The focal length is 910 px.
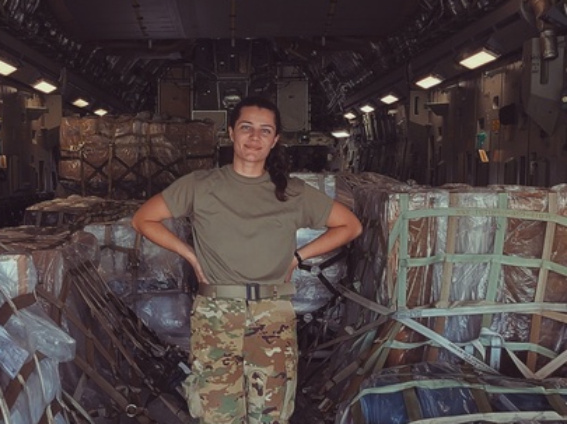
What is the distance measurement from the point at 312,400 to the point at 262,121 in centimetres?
304

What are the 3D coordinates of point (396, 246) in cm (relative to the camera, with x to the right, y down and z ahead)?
(64, 20, 538)

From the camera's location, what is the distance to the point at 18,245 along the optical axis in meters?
5.78

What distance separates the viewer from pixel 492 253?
5.42 metres

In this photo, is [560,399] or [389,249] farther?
[389,249]

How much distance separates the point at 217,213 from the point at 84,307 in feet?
9.38

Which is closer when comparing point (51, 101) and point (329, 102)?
point (51, 101)

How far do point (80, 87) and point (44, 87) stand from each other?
3024mm

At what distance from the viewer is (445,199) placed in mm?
5426

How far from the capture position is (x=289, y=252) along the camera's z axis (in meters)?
3.97

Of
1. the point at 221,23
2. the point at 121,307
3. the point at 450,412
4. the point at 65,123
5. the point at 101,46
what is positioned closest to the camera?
the point at 450,412

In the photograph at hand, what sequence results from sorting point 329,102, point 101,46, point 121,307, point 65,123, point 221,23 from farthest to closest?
point 329,102 → point 101,46 → point 221,23 → point 65,123 → point 121,307

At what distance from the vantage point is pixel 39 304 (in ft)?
14.4

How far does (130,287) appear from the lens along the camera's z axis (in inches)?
309

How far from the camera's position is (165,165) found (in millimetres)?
13951

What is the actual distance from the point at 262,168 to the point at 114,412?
2424 mm

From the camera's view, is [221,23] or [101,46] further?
[101,46]

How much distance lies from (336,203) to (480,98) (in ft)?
38.6

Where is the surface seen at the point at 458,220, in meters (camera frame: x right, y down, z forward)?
(0.99, 0.05, 5.45)

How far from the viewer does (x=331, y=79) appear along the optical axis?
92.6 ft

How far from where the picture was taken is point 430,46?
17.1m

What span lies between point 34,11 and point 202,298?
538 inches

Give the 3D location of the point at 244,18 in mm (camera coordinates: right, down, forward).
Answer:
(-762, -3597, 17133)
